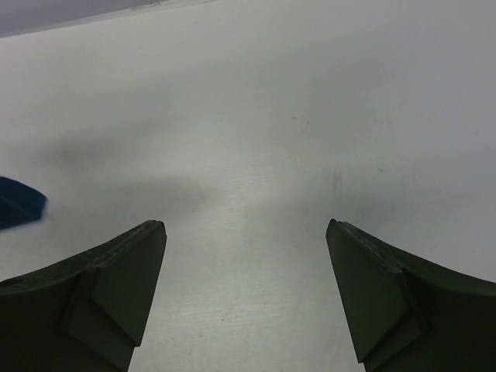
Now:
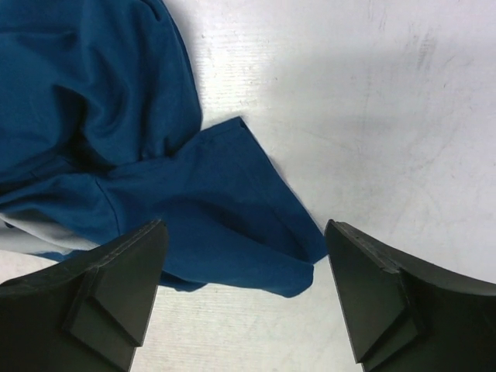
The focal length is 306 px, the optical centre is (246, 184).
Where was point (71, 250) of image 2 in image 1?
hidden
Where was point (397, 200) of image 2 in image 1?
hidden
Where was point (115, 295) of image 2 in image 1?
on the gripper
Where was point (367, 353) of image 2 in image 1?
on the gripper
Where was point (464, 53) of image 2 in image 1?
[359, 180]
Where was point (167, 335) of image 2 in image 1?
out of view
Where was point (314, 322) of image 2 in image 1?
out of view
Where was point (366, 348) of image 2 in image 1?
on the gripper
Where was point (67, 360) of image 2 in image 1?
on the gripper
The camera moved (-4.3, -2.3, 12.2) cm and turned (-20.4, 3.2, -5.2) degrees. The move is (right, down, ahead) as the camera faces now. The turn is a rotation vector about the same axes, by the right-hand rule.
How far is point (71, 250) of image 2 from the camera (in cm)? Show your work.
In image 1: hidden, so can't triangulate
Depth ≈ 26.5 cm
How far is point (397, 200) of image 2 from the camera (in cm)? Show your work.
In image 1: hidden, so can't triangulate
Depth ≈ 26.8 cm
